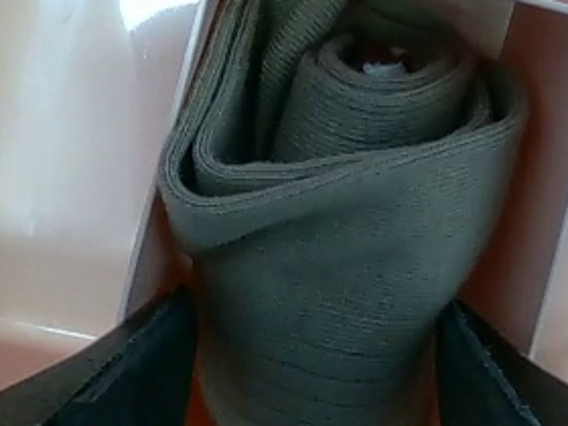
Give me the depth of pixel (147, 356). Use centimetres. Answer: Its depth is about 12.1 centimetres.
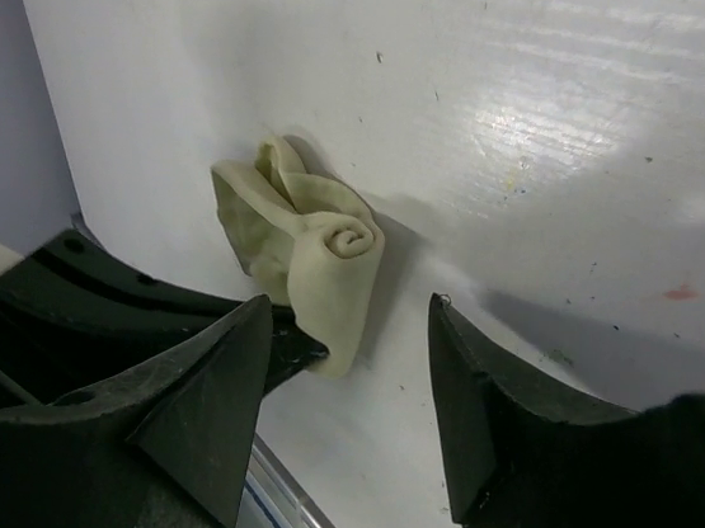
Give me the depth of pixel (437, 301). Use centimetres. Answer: Its depth is about 14.1 centimetres.
